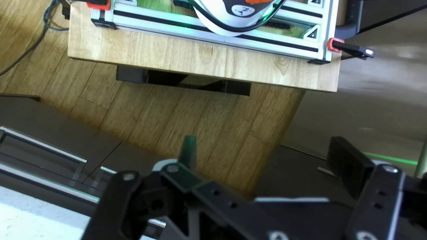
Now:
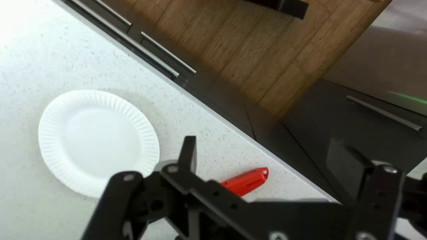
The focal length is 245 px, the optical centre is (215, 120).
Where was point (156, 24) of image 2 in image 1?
[100, 125]
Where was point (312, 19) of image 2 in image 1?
[255, 92]
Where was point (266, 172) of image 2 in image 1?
out of view
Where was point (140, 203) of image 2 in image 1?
on the gripper
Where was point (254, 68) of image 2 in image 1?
[214, 147]
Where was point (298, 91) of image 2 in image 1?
[261, 159]
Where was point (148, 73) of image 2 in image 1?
out of view
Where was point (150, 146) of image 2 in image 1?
out of view
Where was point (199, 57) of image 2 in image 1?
[155, 148]
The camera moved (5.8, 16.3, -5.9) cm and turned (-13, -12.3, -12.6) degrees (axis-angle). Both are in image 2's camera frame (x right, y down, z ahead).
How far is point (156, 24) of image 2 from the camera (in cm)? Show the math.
Match in image 1: (100, 125)
Lens distortion: small
Corrected for the turn = (100, 125) rotated by (13, 12.3, 12.6) degrees = (164, 52)
Parallax in y = 52 - 24 = 28 px
Pixels from centre = 52 - 120 = -68 px
Depth = (focal length · move down - pixels from centre · move ahead) / parallax = (245 · 16.3 - (-68) · (-5.9)) / 28 = (3993.5 - 401.2) / 28 = 3592.3 / 28 = 128.3 cm
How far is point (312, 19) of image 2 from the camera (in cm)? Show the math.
Match in image 1: (255, 92)
Lens distortion: small
Corrected for the turn = (255, 92) rotated by (13, 12.3, 12.6) degrees = (328, 47)
Parallax in y = 47 - 19 = 28 px
Pixels from centre = 47 - 120 = -73 px
Depth = (focal length · move down - pixels from centre · move ahead) / parallax = (245 · 16.3 - (-73) · (-5.9)) / 28 = (3993.5 - 430.7) / 28 = 3562.8 / 28 = 127.2 cm
